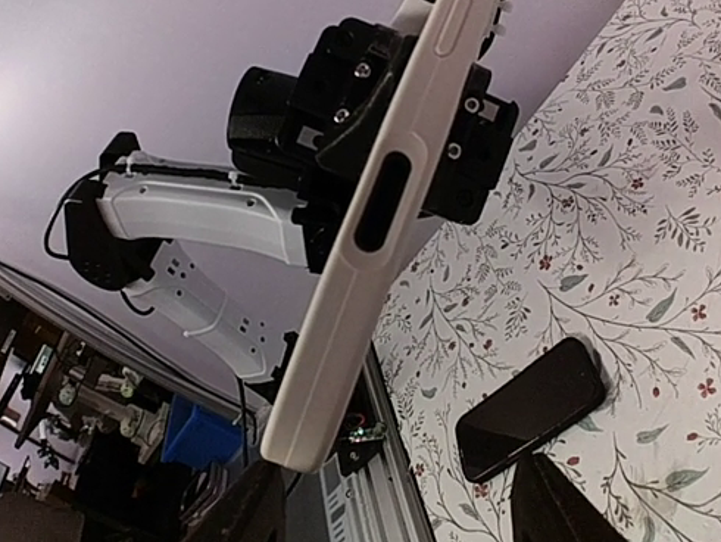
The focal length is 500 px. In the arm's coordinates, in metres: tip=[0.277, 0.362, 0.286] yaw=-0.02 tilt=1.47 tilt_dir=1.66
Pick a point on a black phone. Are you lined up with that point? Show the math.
Black phone: at (559, 388)
Going straight down, the gripper lands at: (397, 482)
Gap right in the image ≈ -0.081 m, ignoring height (the point only appears right of the landing spot because of the viewpoint)
Gap up in the image ≈ 0.198 m
Image right, in the arm's axes = (cos(yaw), sin(yaw)) = (cos(-0.02), sin(-0.02)) = (1.000, -0.020)
Image up, in the arm's axes = (-sin(yaw), cos(yaw)) = (0.020, 1.000)
Move = gap right · image right + gap up · image up = -0.081 · (1.000, -0.020) + 0.198 · (0.020, 1.000) = (-0.077, 0.200) m
Target = tip + move = (0.277, 0.362) + (-0.077, 0.200) = (0.200, 0.562) m
Length of the move = √((-0.077)² + 0.200²) = 0.214 m
Lined up (within 0.02 m)? 0.214 ≥ 0.02, so no
